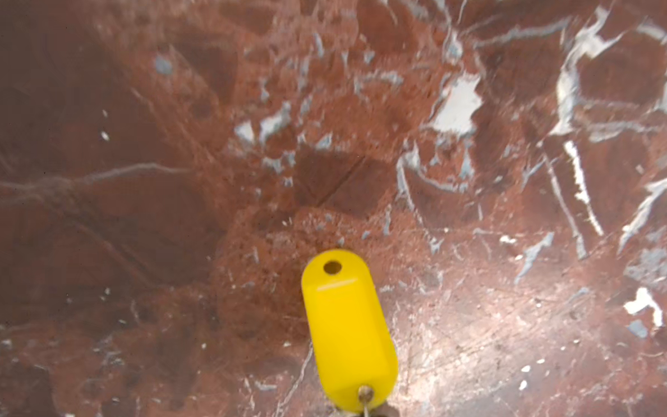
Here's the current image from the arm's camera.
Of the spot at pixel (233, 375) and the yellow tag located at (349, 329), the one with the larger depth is the spot at pixel (233, 375).
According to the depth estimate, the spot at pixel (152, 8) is 124mm from the camera.
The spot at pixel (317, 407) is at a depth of 134mm.
